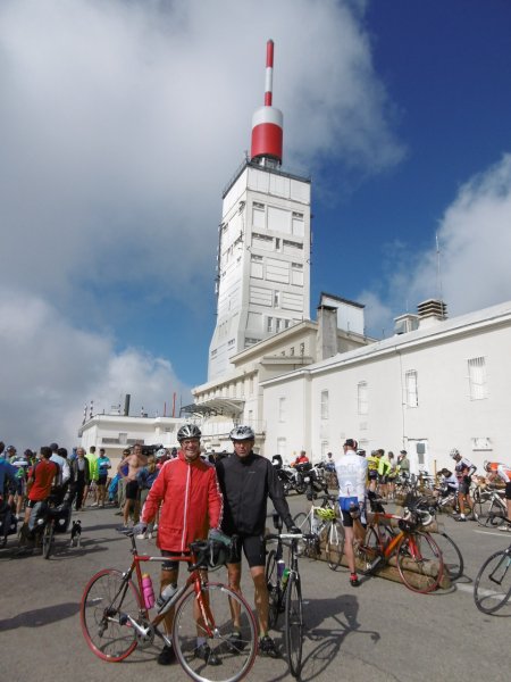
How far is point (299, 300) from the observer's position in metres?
72.2

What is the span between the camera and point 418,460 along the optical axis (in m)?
25.5

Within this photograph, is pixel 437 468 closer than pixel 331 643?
No

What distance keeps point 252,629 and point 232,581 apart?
89cm

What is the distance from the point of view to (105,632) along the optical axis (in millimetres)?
4609

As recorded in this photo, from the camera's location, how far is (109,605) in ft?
15.0

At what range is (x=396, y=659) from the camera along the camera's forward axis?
4379mm

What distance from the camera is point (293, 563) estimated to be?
459 centimetres

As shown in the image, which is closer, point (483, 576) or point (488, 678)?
point (488, 678)

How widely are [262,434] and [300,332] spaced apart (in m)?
12.1

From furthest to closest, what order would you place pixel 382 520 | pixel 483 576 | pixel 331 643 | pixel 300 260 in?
1. pixel 300 260
2. pixel 382 520
3. pixel 483 576
4. pixel 331 643

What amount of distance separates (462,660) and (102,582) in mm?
3291

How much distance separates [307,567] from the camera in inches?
316

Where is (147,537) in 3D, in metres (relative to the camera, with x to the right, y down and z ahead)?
(-2.43, 4.39, 11.20)

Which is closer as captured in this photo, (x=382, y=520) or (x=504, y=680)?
(x=504, y=680)

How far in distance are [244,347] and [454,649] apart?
201 ft

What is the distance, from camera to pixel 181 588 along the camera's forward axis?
431 centimetres

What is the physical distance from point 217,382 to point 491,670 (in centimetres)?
5522

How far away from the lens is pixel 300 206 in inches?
2997

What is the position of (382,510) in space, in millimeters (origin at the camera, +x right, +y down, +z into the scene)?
(2065, 2769, 8156)

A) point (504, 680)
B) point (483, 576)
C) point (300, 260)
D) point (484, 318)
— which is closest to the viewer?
point (504, 680)

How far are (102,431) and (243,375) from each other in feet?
73.4

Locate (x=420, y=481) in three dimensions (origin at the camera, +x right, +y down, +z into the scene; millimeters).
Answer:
(7099, 6026, 21484)
